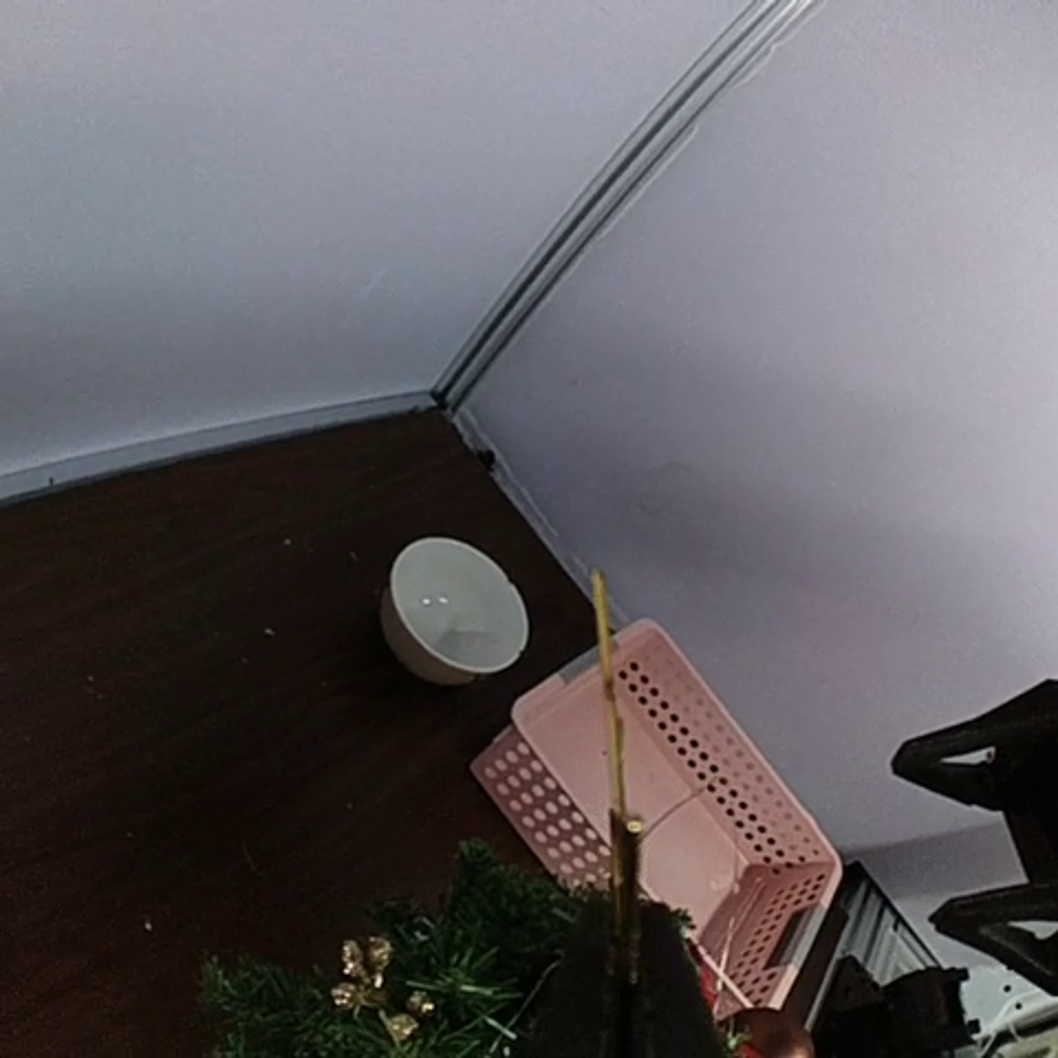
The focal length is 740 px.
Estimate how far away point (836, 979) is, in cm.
62.9
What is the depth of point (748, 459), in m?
0.696
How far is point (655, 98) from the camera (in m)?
0.602
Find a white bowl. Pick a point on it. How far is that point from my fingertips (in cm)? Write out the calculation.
Where the fingertips would meet: at (626, 936), depth ≈ 9.3 cm
White bowl: at (455, 622), depth ≈ 58.4 cm
Forward = object depth - fingertip depth = 58.4 - 9.3 = 49.1 cm
Right of the fingertips ≈ -13.2 cm
Down from the fingertips ≈ 0.4 cm
Straight-line distance = √(forward² + right² + down²) = √(49.1² + (-13.2)² + 0.4²) = 50.8 cm
